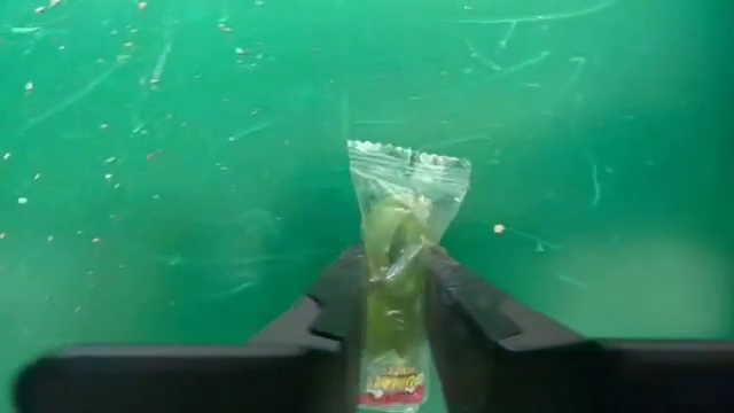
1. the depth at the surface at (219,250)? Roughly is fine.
approx. 0.10 m
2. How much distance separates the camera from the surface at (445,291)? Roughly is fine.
approx. 0.08 m
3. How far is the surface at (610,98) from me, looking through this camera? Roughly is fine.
approx. 0.11 m
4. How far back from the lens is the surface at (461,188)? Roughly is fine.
approx. 0.10 m
